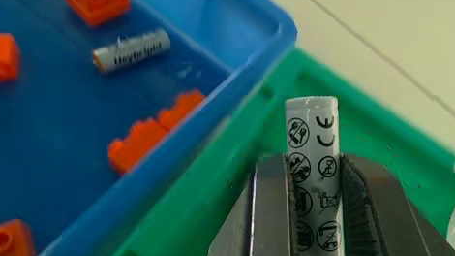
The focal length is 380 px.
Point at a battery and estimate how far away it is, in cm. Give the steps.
Position in the image: (129, 51)
Edge pixels: (94, 62), (169, 37)
Apparent size = sqrt((169 - 94)**2 + (62 - 37)**2) = 79 px
Actual size ~ 4.8 cm
Depth = focal length * actual size / apparent size = 380 * 4.8 / 79 = 23.1 cm
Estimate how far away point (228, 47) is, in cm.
23.5
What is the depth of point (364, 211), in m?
0.071
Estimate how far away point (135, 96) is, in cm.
22.1
